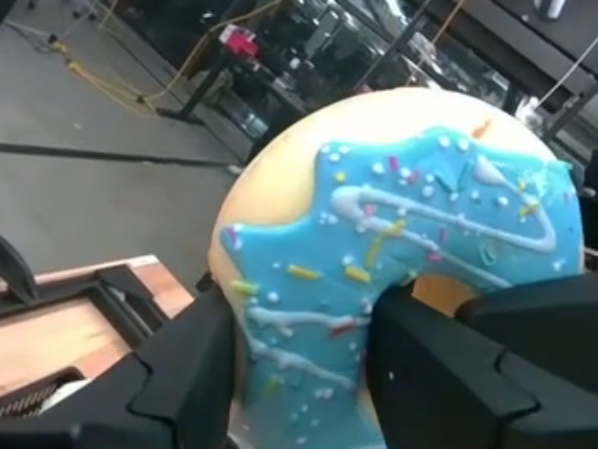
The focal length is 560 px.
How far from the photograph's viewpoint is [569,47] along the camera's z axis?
381.0 centimetres

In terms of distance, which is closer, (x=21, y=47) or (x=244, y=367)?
(x=244, y=367)

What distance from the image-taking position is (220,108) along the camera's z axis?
449.5 cm

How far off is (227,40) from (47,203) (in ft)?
7.385

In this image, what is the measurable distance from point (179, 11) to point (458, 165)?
15.914 feet

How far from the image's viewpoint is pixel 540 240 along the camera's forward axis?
3.83 inches

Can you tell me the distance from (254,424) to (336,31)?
14.223 ft

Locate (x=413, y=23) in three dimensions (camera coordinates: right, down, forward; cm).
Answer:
(82.0, -145.6, 404.5)

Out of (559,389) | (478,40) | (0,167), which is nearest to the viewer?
(559,389)

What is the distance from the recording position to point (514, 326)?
0.313ft

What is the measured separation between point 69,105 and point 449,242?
352.1 centimetres

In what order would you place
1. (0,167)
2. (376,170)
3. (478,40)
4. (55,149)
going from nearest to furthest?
(376,170), (0,167), (55,149), (478,40)

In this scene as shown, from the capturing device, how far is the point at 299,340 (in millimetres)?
93

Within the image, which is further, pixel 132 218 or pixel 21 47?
pixel 21 47

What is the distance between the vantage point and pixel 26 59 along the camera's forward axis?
3.317m

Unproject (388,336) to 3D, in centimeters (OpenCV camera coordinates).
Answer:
(1.4, 1.8, 9.0)

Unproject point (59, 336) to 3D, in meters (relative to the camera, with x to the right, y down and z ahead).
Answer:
(-0.247, 0.116, 0.554)

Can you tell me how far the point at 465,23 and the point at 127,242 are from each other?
287.7cm

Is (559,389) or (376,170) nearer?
(559,389)

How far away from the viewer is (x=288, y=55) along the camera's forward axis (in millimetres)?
4268

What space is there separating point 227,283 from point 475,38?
428.7 centimetres

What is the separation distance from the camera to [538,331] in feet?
0.317

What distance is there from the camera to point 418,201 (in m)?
0.091
